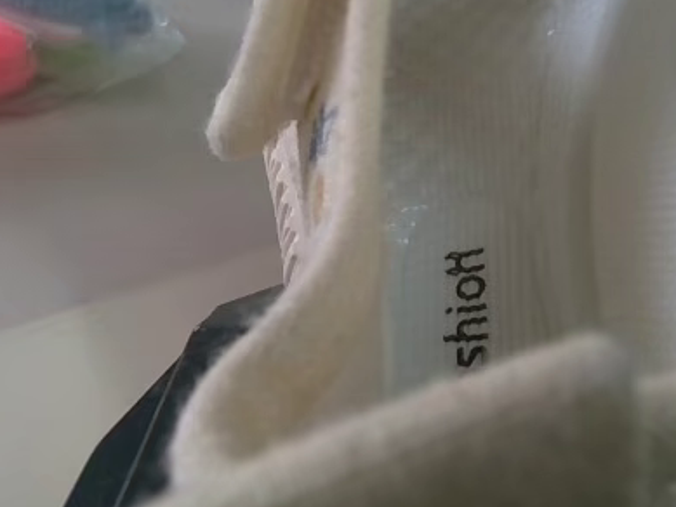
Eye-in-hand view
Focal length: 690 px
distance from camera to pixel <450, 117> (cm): 10.4
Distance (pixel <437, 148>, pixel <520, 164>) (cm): 1.3
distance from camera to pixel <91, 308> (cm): 22.3
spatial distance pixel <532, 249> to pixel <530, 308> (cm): 0.8
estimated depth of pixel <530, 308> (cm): 9.4
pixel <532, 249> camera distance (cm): 9.5
